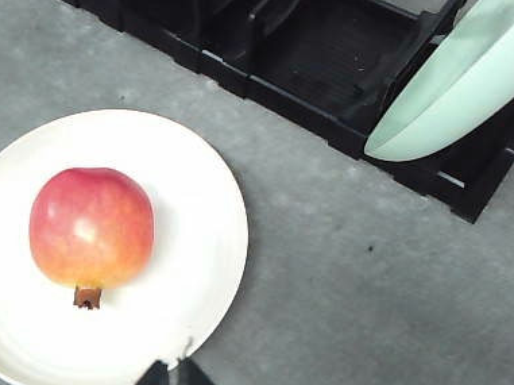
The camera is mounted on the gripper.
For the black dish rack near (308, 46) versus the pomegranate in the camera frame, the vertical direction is up.
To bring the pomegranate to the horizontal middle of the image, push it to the right.
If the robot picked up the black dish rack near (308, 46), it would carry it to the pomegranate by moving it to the left in the frame.
